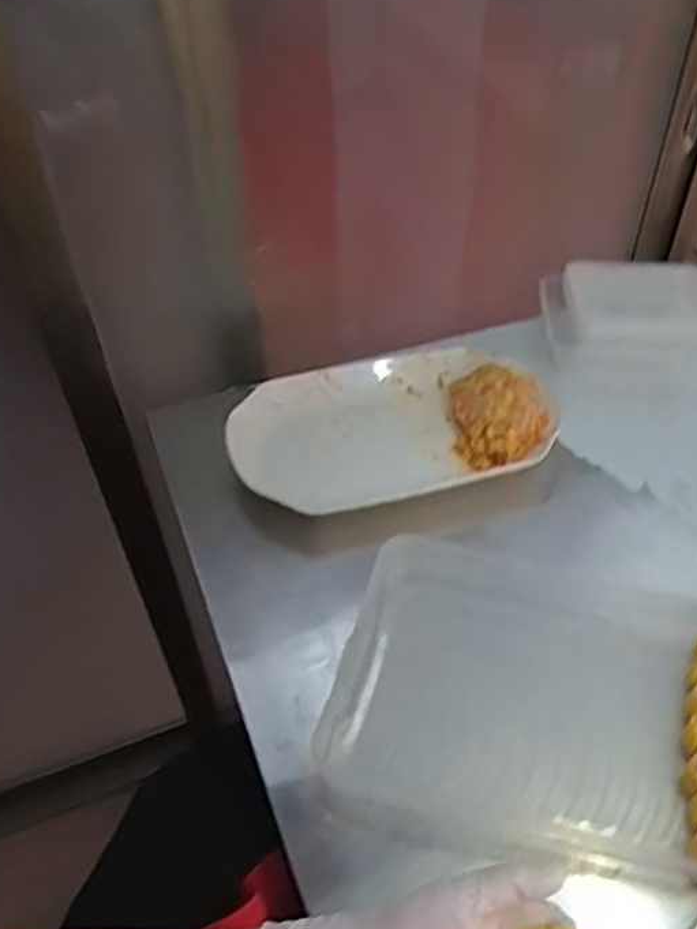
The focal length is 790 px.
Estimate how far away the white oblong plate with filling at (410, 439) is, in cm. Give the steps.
Edges: (237, 475), (554, 412)
Physical size ≈ 31.7 cm
Size in pixels = √((554 - 237)² + (475 - 412)²) = 323 px
Distance = focal length × physical size / size in pixels = 790 × 31.7 / 323 = 77.5 cm
